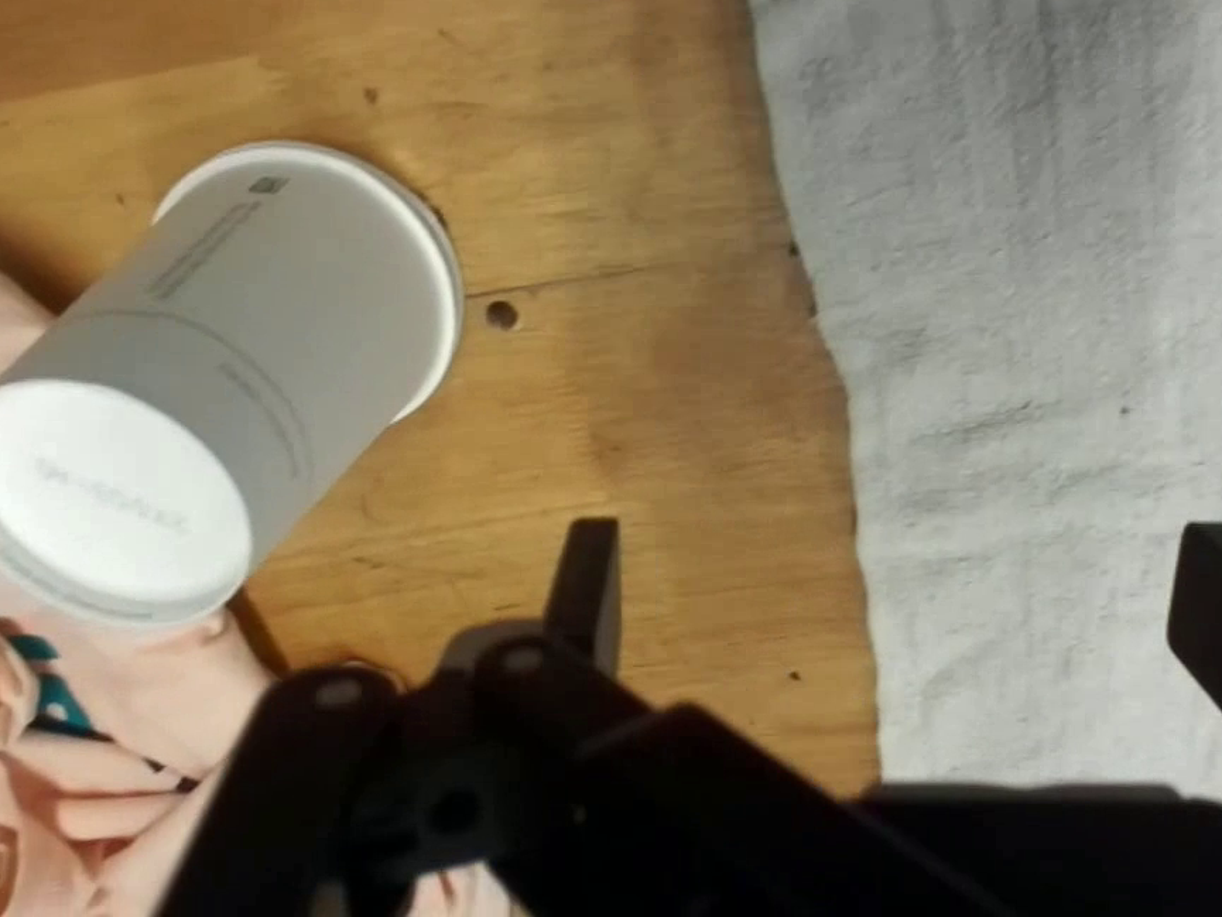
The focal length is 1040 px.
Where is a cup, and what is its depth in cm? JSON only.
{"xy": [175, 420], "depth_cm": 19.7}
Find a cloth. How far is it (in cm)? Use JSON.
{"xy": [1187, 134], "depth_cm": 27.5}
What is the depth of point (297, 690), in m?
0.106
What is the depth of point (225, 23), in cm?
27.3
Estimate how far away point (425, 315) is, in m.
0.290
